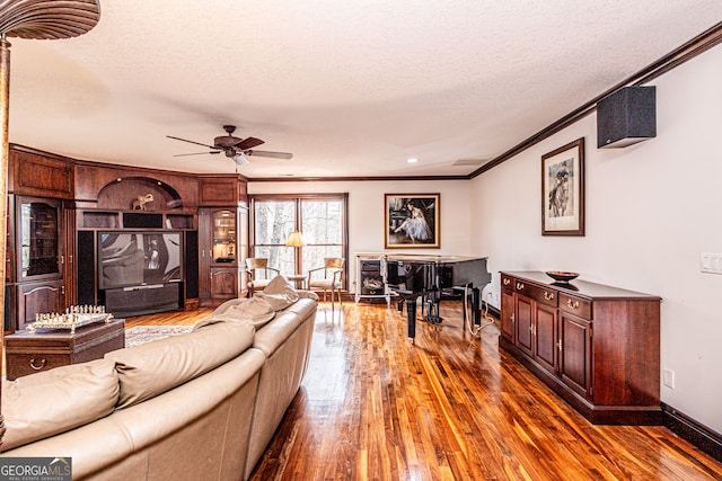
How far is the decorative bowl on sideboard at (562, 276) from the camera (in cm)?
324.7
